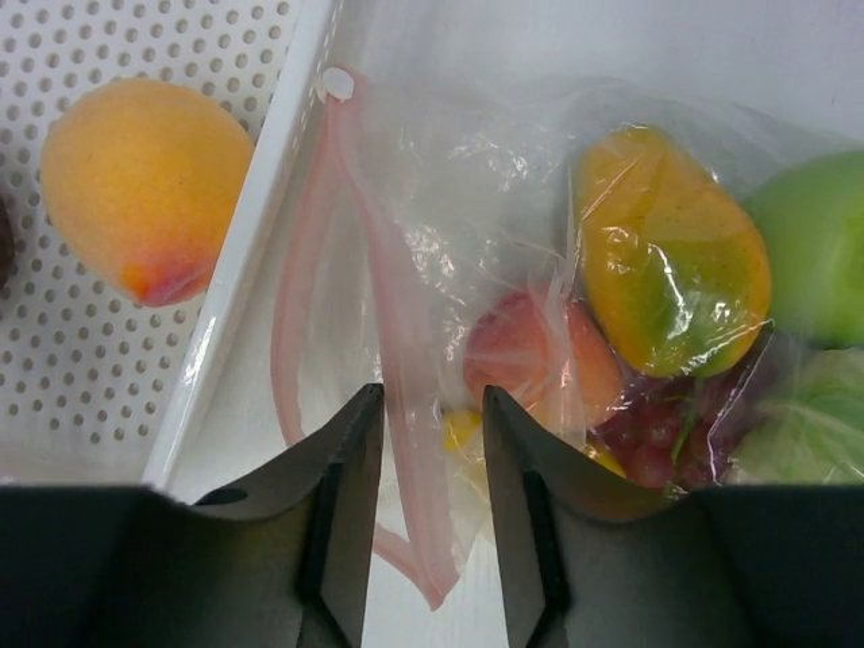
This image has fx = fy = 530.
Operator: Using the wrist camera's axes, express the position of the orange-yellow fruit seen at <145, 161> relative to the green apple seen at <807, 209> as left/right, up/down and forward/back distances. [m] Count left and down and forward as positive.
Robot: 0.232, -0.012, -0.016
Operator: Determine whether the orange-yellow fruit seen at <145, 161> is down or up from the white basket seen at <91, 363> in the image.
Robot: up
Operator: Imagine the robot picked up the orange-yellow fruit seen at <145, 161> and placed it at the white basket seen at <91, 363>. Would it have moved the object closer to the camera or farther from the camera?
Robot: farther
